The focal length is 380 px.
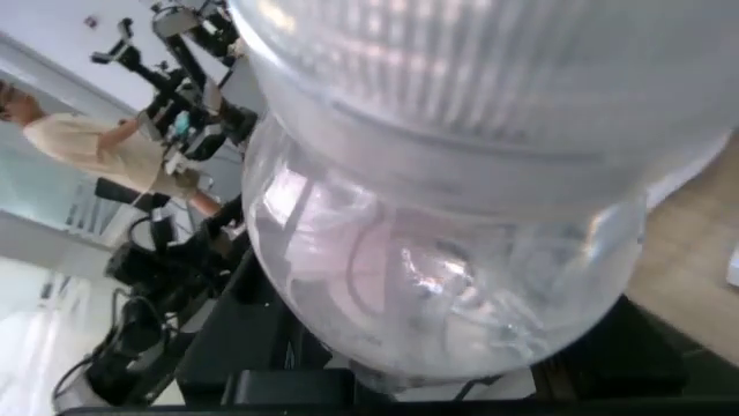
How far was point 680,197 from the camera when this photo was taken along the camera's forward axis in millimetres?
485
